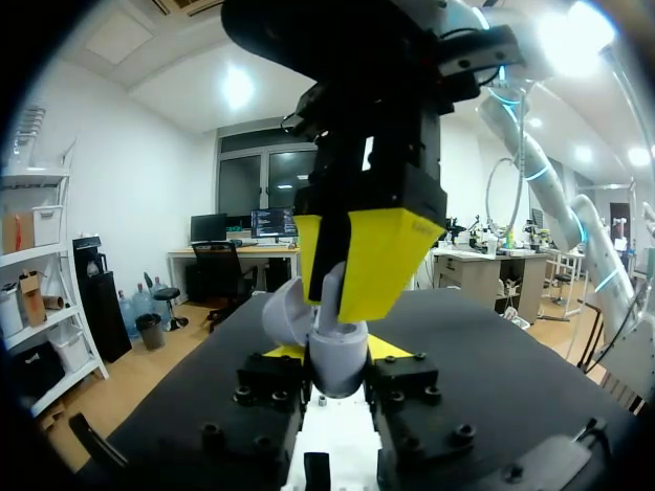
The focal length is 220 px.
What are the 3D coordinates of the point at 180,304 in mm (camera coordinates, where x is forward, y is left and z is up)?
(2281, 1873, -722)

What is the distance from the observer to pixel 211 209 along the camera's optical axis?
3.037 metres

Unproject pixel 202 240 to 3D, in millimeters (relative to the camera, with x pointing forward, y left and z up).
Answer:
(2406, 1534, 75)

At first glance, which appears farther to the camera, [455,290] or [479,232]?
[479,232]

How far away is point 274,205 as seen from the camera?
3.023 metres

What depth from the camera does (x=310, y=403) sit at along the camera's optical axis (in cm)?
21.7

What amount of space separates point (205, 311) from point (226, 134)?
8.386ft

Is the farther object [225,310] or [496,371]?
[225,310]

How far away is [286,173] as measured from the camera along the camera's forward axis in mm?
2962

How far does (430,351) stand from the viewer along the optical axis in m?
0.323

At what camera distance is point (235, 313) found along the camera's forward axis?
1.701 feet

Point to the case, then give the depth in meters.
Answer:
(339, 360), 0.073 meters

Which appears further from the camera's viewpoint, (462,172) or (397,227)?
(462,172)

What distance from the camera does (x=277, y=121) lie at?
278.1 centimetres

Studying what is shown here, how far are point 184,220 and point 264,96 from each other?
72.69 inches

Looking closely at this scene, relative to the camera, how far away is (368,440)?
15.4 centimetres

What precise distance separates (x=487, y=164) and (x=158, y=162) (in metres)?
4.273

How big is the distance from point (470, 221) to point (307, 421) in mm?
2994
